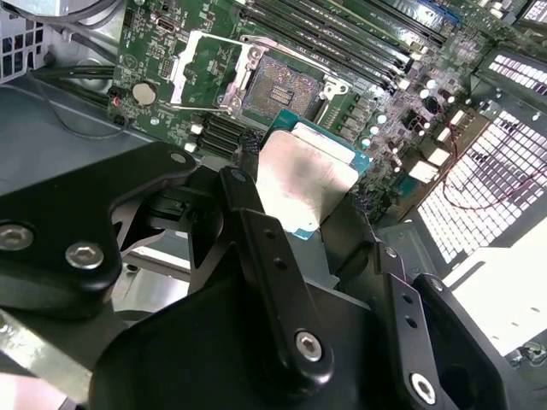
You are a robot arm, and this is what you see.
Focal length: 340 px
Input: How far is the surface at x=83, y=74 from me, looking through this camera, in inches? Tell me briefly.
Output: The surface at x=83, y=74 appears at a camera distance of 12.1in.
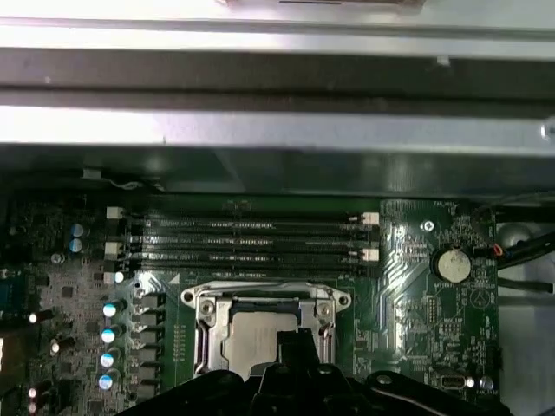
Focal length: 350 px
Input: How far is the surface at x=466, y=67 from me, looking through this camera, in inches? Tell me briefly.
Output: The surface at x=466, y=67 appears at a camera distance of 2.5in.
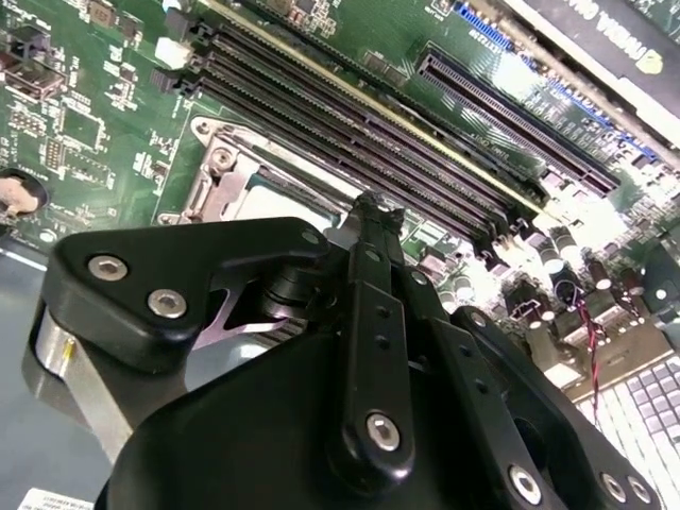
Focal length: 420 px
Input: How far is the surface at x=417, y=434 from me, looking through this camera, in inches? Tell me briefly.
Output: The surface at x=417, y=434 appears at a camera distance of 2.9in.
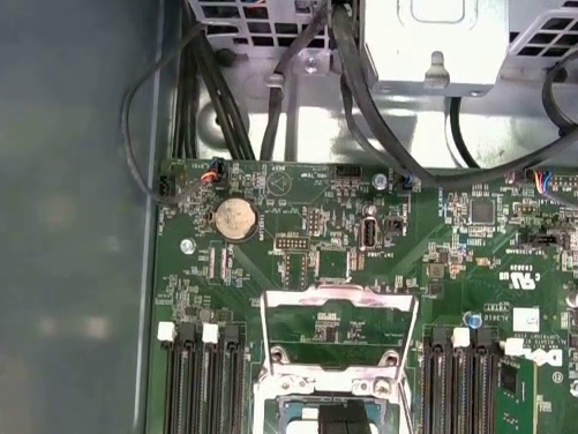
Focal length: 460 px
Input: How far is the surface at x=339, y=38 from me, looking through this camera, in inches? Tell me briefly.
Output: The surface at x=339, y=38 appears at a camera distance of 6.6in.
